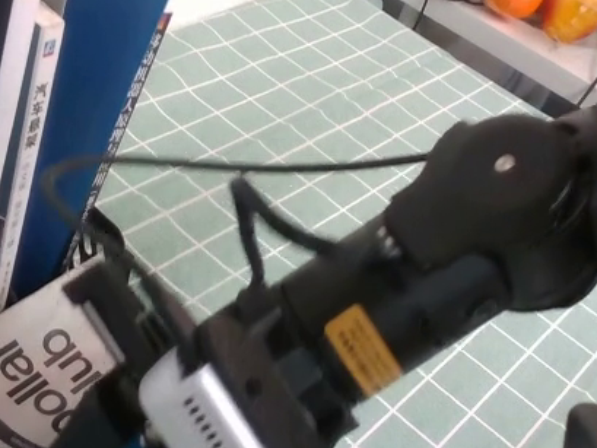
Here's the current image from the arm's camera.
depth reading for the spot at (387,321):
338 millimeters
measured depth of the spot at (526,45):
1190 millimeters
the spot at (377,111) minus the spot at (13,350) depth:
469 millimeters
